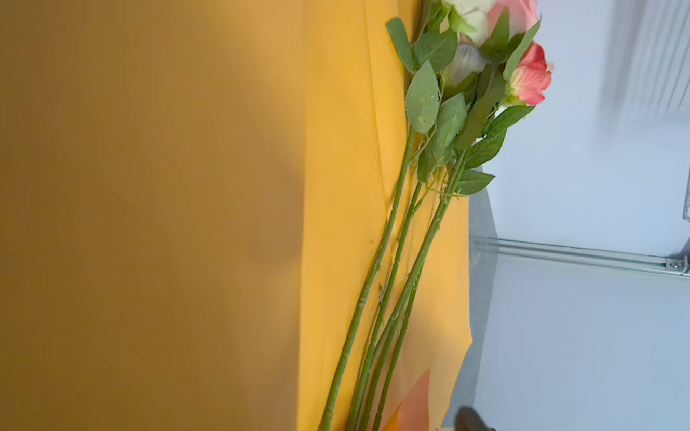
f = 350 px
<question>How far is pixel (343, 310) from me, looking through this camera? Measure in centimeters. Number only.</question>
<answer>25.4</answer>
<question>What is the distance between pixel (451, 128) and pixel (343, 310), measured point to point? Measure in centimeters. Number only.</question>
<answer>17.9</answer>
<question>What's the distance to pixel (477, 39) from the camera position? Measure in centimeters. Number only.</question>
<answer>32.7</answer>
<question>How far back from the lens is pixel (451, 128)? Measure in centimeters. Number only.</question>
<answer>31.3</answer>
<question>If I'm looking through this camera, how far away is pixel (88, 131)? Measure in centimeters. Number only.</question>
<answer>11.8</answer>
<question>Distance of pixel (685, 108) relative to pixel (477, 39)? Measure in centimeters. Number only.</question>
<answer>33.5</answer>
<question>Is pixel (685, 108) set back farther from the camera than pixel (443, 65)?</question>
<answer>Yes</answer>
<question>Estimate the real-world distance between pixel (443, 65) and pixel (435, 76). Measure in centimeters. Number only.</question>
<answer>1.1</answer>
